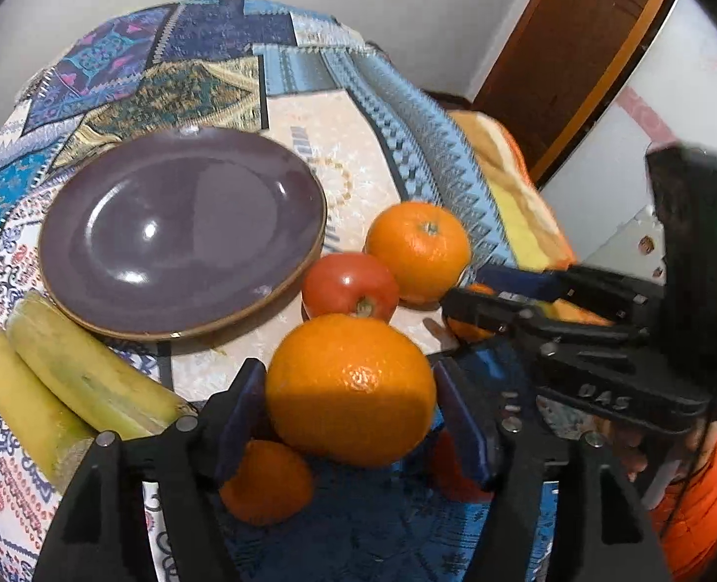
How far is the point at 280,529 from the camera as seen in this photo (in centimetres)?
9.5

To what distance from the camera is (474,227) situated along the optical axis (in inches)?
8.77

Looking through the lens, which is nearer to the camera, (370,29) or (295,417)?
(295,417)

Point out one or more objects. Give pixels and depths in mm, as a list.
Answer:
- small mandarin [265, 481]: 85 mm
- tomato [349, 286]: 135 mm
- empty purple plate [184, 234]: 161 mm

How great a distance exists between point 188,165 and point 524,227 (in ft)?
0.963

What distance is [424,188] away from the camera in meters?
0.225

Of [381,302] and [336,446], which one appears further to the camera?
[381,302]

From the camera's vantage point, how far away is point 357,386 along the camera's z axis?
8.8 cm

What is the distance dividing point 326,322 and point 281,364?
21 mm

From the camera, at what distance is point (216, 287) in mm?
144

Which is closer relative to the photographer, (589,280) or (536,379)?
(536,379)

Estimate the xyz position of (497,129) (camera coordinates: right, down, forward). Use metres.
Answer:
(0.147, -0.168, 0.262)

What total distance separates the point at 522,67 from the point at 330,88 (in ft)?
6.328

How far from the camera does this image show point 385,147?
0.771 ft

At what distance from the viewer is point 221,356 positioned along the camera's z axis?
134mm

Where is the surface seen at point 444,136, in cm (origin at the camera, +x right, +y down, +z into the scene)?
(8.0, -14.2, 24.6)

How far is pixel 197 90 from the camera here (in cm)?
24.7

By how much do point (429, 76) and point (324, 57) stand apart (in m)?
1.718
